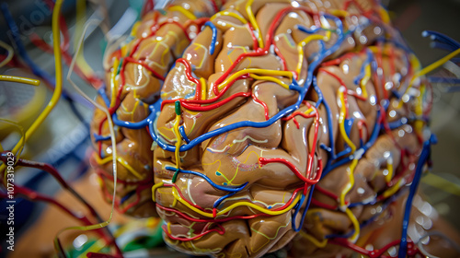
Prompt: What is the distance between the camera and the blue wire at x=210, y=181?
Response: approximately 8.9in

